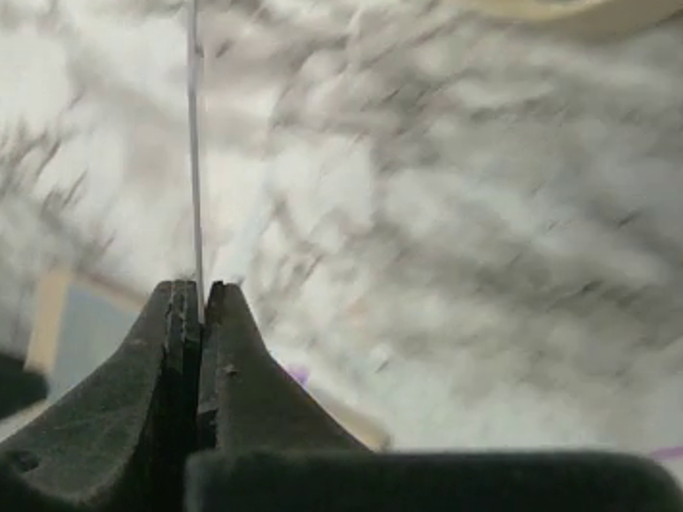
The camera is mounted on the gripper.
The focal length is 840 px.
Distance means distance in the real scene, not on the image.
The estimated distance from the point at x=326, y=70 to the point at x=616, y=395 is 12.8 cm.
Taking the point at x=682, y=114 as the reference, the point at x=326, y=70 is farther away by 5.9 cm.
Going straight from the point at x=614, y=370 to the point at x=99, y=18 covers 24.0 cm.
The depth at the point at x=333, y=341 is 27.0 cm.
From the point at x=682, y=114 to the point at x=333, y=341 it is 12.1 cm.
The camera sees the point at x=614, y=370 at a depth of 22.0 cm.
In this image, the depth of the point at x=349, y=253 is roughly 26.5 cm.
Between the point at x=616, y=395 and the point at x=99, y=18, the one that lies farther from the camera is the point at x=99, y=18.
